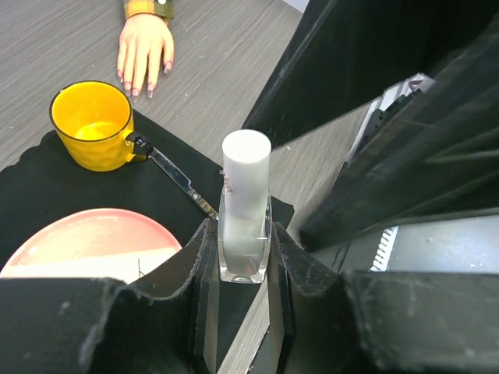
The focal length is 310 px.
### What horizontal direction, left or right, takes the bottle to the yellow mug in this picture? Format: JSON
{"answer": "left"}

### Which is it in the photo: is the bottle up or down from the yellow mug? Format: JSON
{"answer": "down"}

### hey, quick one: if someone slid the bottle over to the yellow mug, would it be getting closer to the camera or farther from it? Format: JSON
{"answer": "farther"}

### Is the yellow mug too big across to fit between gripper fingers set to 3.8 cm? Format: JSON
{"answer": true}

